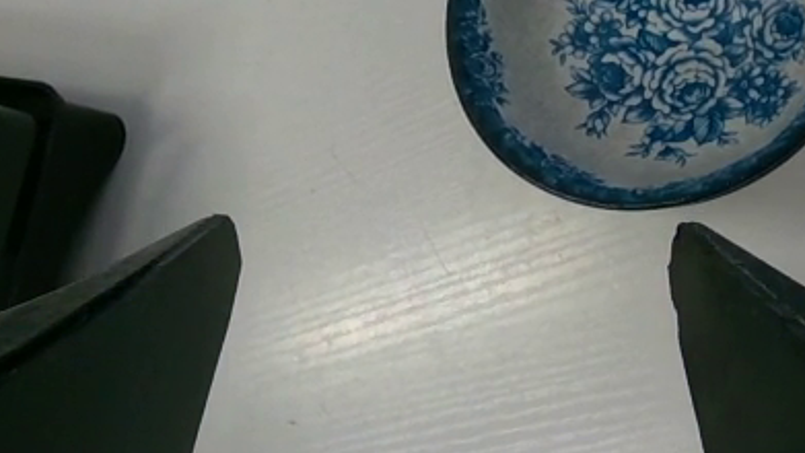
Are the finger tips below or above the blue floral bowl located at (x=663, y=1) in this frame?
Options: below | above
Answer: below
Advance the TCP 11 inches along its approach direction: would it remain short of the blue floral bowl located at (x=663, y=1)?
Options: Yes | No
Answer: No
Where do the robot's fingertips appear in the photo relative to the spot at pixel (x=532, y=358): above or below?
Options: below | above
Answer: above
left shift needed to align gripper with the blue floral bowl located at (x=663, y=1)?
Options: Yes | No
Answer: No
